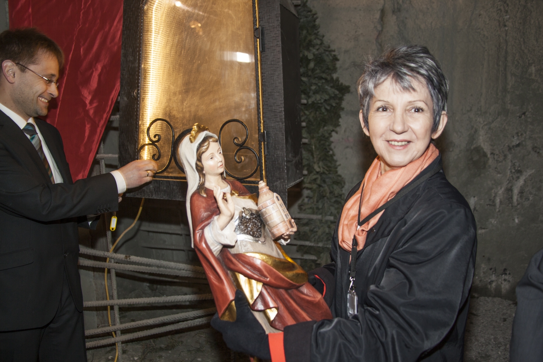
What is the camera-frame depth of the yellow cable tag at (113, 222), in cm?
229.7
